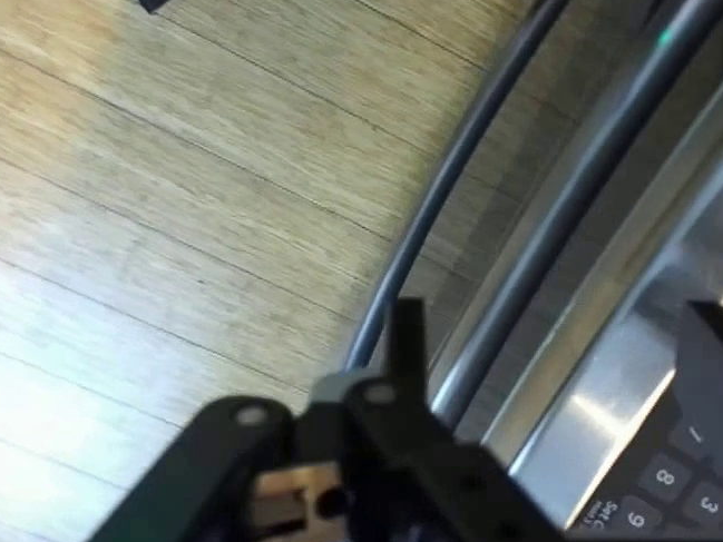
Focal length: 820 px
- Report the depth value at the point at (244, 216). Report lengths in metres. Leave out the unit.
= 1.172
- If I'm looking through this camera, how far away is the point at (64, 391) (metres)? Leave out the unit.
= 1.254
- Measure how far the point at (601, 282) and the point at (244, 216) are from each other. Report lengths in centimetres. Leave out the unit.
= 92.6
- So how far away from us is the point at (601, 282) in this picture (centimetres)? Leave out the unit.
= 28.4
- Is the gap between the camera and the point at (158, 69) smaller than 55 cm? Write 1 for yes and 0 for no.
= 0
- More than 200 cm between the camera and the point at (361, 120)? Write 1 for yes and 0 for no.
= 0
